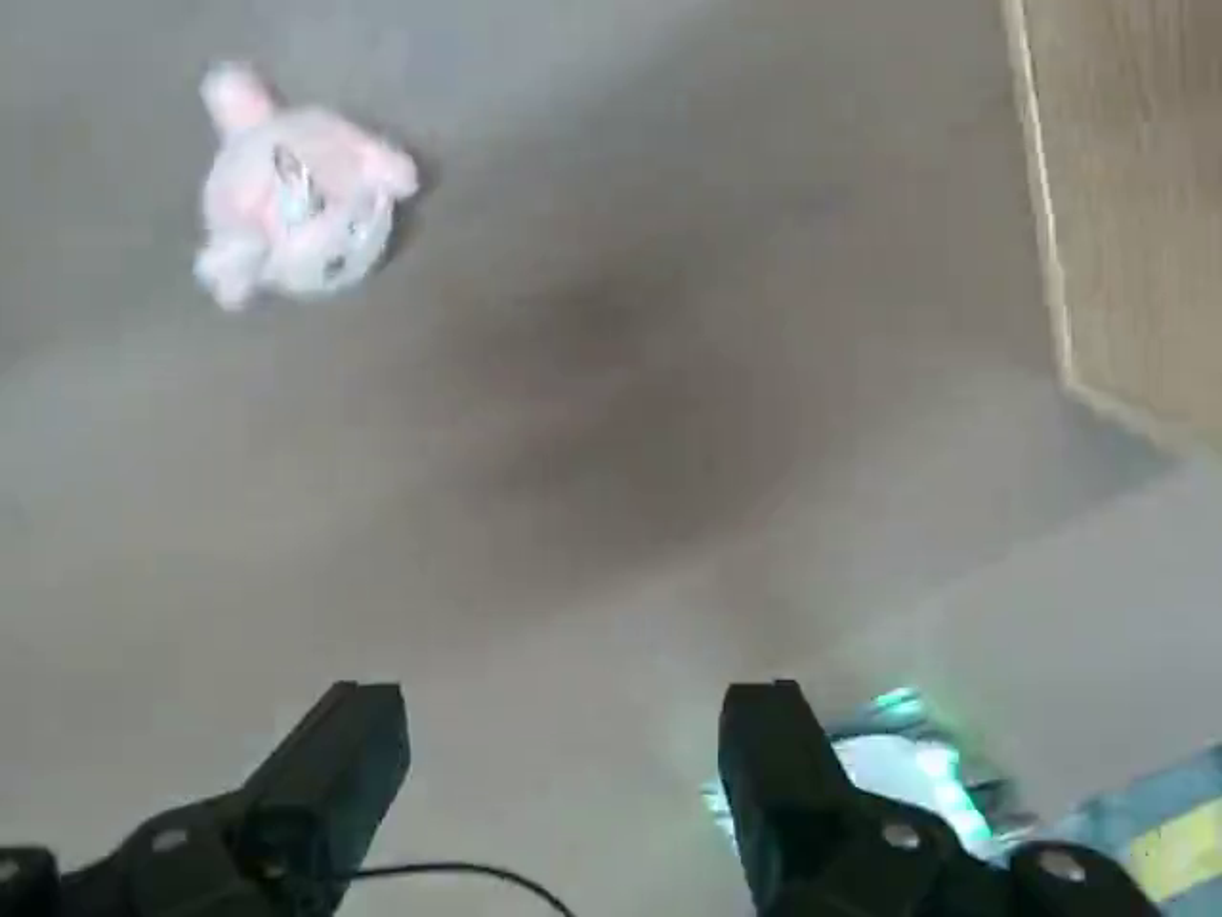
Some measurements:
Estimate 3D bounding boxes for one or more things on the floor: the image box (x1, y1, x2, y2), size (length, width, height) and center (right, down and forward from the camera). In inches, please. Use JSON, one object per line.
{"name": "pink plush toy", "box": [195, 63, 420, 311], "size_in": [3.6, 3.5, 3.1], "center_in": [-5.2, -4.8, 12.9]}

